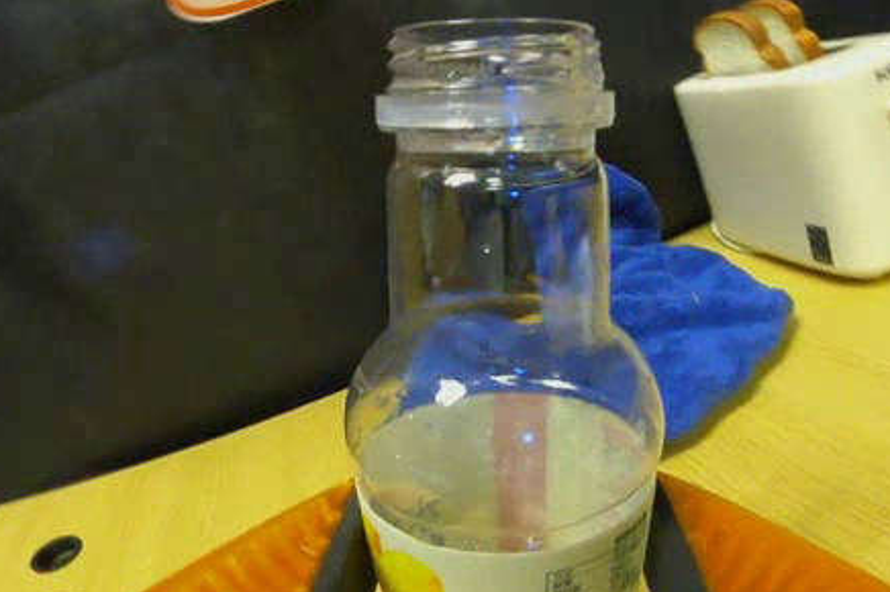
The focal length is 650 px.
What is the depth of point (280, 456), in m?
0.399
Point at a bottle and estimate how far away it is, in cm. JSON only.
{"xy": [505, 411], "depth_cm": 9.9}
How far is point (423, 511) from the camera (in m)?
0.097
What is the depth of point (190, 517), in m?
0.338
